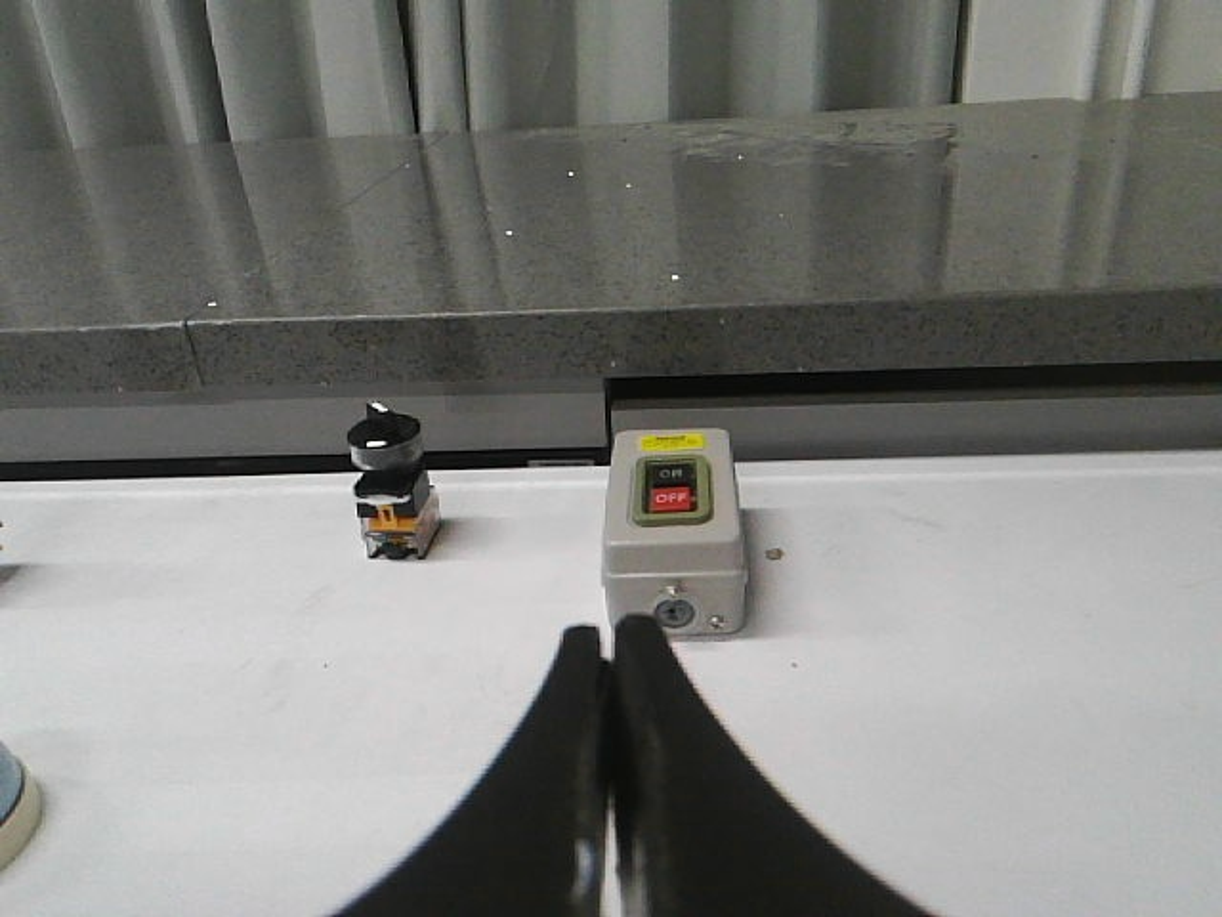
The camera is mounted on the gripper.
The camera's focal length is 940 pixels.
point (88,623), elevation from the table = 0.0 cm
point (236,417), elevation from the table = 3.4 cm
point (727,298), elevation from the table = 9.4 cm
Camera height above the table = 25.9 cm
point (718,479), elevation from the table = 5.1 cm
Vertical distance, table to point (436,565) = 0.0 cm
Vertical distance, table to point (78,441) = 2.1 cm
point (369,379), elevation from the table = 6.1 cm
